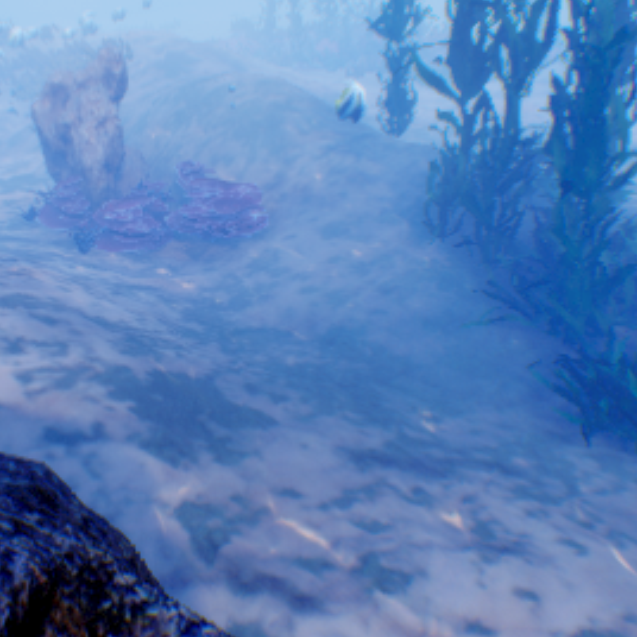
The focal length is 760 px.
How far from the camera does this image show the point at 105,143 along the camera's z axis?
1227 centimetres

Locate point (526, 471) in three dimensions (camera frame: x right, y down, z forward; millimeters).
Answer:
(1535, 1165, 6523)

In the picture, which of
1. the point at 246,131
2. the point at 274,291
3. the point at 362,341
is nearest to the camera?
the point at 362,341

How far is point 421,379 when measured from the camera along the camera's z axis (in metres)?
8.49

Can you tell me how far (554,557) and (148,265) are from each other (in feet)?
24.9

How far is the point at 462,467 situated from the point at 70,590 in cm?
528

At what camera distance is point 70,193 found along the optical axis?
12.5 m

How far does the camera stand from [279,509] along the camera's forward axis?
509 cm

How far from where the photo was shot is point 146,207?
484 inches

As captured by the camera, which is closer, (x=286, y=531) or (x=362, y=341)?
(x=286, y=531)

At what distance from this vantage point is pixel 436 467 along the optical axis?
20.3ft

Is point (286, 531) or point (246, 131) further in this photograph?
point (246, 131)

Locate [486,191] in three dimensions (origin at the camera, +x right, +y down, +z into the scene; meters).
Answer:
(1.94, -1.59, 9.79)

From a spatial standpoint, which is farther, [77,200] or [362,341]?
[77,200]

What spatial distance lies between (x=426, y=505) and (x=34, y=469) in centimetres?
383

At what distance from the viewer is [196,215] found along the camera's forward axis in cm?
1178

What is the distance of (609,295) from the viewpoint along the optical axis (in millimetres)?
9547

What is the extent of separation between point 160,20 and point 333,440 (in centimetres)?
5531

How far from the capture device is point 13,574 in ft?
3.63

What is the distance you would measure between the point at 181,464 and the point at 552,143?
209 inches

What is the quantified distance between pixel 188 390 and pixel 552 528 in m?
2.78

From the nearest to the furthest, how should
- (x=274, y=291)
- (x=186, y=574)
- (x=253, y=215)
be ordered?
(x=186, y=574) → (x=274, y=291) → (x=253, y=215)

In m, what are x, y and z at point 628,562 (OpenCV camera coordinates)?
(1.85, 1.49, 5.41)
